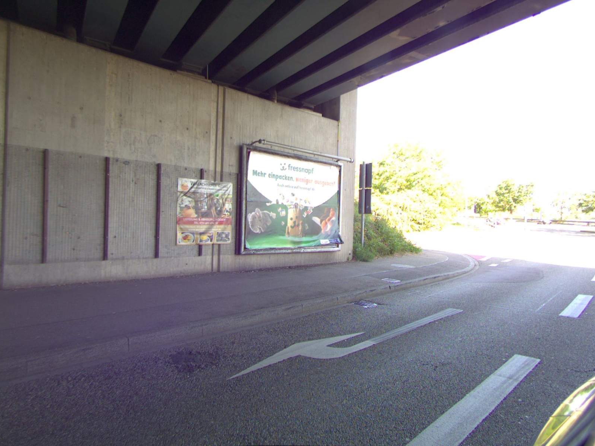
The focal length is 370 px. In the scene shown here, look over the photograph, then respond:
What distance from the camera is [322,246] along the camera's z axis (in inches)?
448

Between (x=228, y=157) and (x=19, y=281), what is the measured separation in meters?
5.00

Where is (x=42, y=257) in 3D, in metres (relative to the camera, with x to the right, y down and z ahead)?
(-4.63, 0.61, 6.49)

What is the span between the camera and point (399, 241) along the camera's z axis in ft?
50.4

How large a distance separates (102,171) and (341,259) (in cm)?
760

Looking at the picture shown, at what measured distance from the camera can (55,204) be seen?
661cm

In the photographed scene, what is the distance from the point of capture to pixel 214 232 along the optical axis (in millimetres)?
8889

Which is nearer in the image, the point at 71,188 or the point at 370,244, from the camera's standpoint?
the point at 71,188

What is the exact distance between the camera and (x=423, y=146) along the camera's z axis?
61380mm

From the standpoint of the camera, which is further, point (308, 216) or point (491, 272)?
point (491, 272)

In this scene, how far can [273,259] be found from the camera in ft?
33.5

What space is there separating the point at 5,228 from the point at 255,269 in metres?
5.30

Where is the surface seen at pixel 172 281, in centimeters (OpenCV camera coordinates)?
(-259, 116, 754)

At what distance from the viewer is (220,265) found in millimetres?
9086

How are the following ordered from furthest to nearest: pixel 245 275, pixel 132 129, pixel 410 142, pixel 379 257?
pixel 410 142, pixel 379 257, pixel 245 275, pixel 132 129

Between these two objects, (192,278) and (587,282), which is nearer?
(192,278)

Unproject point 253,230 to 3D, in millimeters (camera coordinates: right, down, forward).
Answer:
(-1158, 205, 9583)

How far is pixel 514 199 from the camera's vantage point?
50.9 meters

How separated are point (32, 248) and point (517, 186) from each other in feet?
185

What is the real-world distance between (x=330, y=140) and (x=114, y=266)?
23.8ft

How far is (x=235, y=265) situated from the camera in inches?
369

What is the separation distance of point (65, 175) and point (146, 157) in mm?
1612

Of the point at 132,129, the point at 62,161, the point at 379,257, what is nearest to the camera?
the point at 62,161
